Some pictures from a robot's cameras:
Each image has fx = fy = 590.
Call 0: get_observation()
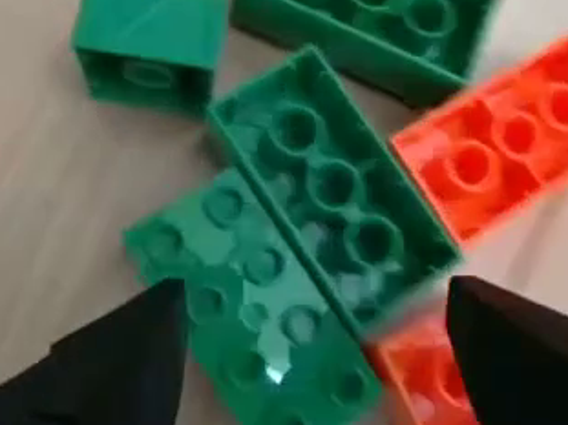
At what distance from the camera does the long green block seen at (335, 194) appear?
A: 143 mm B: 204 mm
A
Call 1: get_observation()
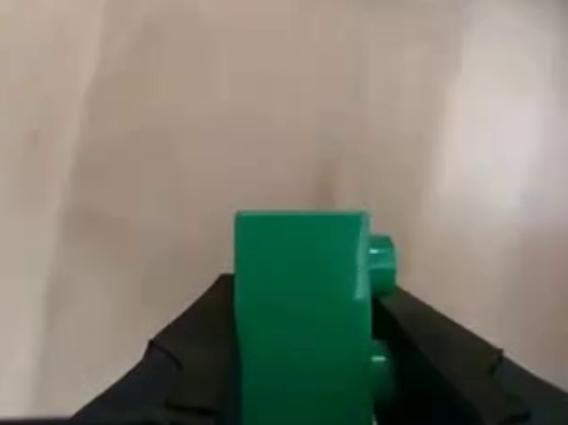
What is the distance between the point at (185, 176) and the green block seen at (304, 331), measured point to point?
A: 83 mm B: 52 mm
A
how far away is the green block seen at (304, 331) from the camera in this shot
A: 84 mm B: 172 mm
A
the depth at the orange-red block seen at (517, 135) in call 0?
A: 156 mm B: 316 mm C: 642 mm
A
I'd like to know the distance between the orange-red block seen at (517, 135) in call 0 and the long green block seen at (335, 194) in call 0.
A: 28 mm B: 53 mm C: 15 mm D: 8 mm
B
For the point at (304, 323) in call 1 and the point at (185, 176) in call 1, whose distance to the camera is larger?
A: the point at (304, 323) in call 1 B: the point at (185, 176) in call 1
B
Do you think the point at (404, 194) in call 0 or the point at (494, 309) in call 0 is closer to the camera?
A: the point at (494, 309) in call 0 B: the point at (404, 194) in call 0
A
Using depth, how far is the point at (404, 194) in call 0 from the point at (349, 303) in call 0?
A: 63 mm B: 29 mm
B
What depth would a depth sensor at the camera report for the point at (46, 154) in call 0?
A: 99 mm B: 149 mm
B
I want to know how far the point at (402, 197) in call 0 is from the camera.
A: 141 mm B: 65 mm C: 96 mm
A
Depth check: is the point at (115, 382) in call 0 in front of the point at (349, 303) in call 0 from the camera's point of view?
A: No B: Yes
B
